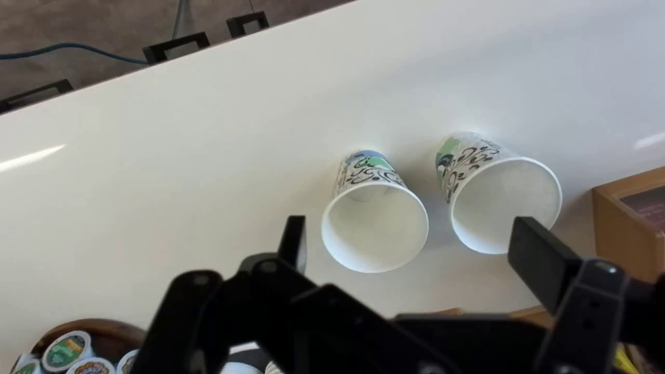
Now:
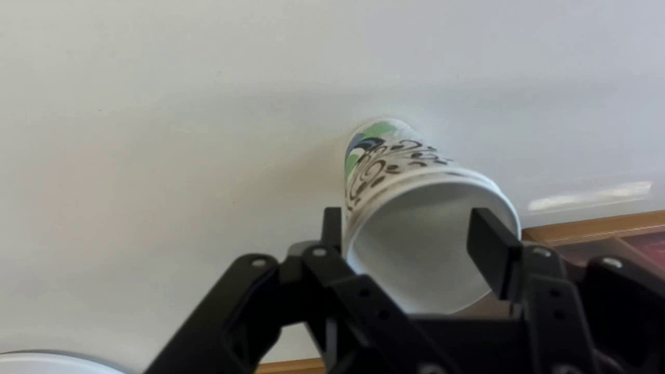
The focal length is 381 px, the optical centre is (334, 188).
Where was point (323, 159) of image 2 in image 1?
[416, 170]
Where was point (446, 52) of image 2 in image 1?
[491, 78]
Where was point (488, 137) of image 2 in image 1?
[541, 127]
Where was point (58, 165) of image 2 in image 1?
[253, 209]
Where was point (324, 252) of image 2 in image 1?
on the gripper
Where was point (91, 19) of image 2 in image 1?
[260, 122]
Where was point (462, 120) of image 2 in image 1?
[515, 120]
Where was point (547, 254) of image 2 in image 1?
on the gripper
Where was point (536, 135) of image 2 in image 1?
[582, 116]
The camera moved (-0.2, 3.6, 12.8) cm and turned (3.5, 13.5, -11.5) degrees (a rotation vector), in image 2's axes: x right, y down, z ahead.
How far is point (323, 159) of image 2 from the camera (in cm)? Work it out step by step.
In image 1: (416, 170)
Lens distortion: small
Without the rotation = (416, 170) rotated by (-3.5, -13.5, 11.5) degrees = (325, 201)
Disparity in y = 201 − 159 = 42 px
Pixels from centre = 201 − 188 = 13 px
Depth = (focal length × move down − pixels from centre × move ahead) / disparity = (381 × 3.6 − 13 × 12.8) / 42 = (1371.6 − 166.4) / 42 = 1205.2 / 42 = 28.7 cm
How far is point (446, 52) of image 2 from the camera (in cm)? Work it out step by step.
In image 1: (491, 78)
Lens distortion: small
Without the rotation = (491, 78) rotated by (-3.5, -13.5, 11.5) degrees = (407, 131)
Disparity in y = 131 − 52 = 79 px
Pixels from centre = 131 − 188 = -57 px
Depth = (focal length × move down − pixels from centre × move ahead) / disparity = (381 × 3.6 − (-57) × 12.8) / 79 = (1371.6 − (-729.6)) / 79 = 2101.2 / 79 = 26.6 cm
